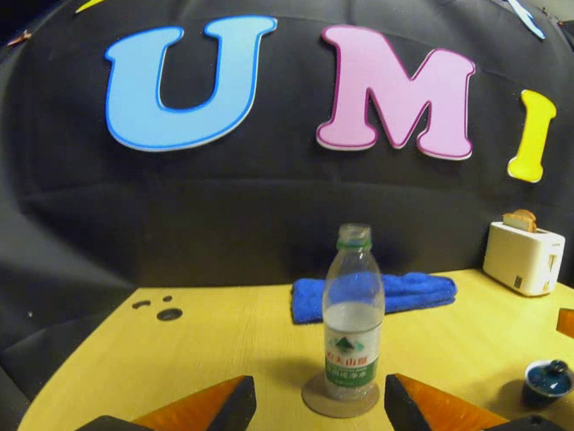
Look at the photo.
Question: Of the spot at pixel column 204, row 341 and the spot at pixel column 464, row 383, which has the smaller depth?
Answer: The spot at pixel column 464, row 383

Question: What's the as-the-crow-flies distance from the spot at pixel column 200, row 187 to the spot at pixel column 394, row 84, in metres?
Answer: Roughly 0.429 m

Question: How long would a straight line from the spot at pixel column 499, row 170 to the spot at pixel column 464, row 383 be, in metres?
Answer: Roughly 0.566 m

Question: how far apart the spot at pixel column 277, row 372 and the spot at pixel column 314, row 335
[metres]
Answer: Roughly 0.109 m

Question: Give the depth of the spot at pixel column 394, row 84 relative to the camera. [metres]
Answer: Roughly 0.455 m

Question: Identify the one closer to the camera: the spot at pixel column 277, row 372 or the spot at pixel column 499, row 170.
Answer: The spot at pixel column 277, row 372

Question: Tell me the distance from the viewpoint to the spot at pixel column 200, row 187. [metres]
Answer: Roughly 0.505 m

